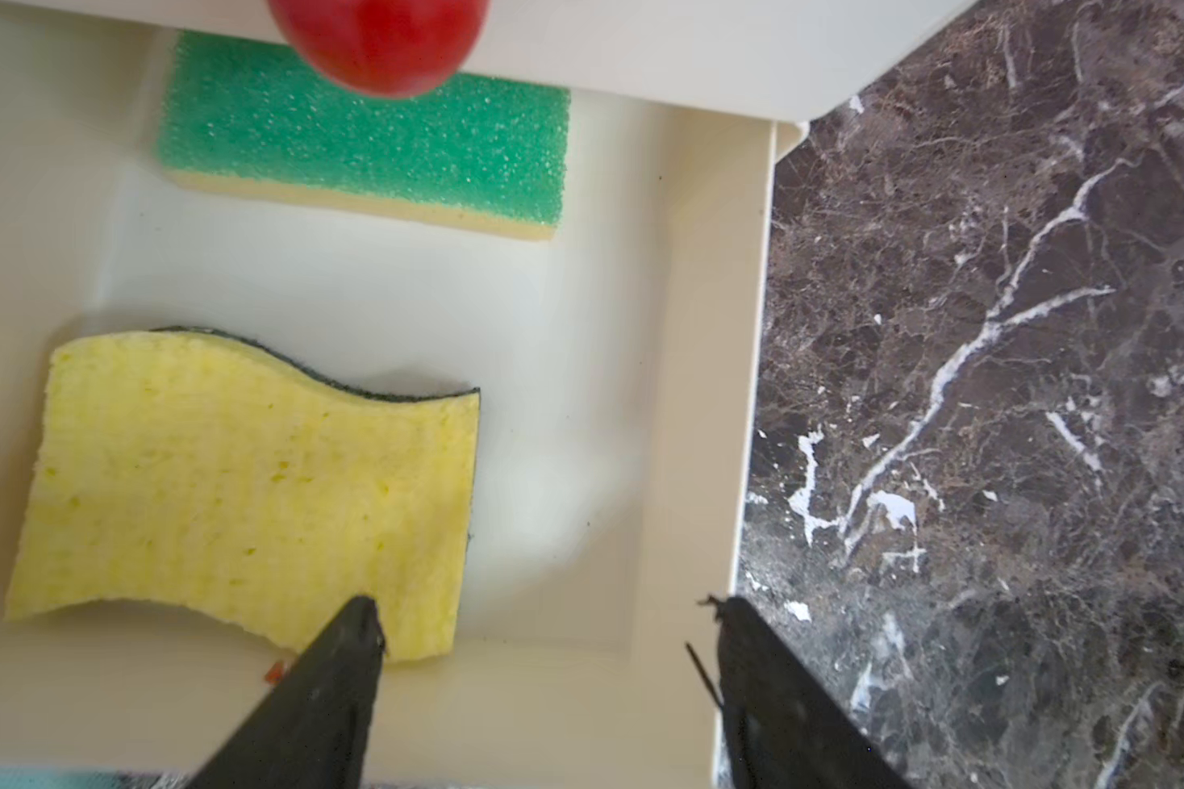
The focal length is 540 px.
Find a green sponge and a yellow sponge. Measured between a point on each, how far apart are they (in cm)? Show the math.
Green sponge: pixel (454, 156), depth ≈ 16.3 cm
Yellow sponge: pixel (244, 492), depth ≈ 14.2 cm
Offset in the image plane ≈ 10.2 cm
Depth offset = 16.3 − 14.2 = 2.1 cm
Distance = √(offset in the image plane² + depth offset²) = √(10.2² + 2.1²) = 10.4 cm
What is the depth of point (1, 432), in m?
0.13
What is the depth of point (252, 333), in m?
0.17
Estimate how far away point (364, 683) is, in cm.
8.7
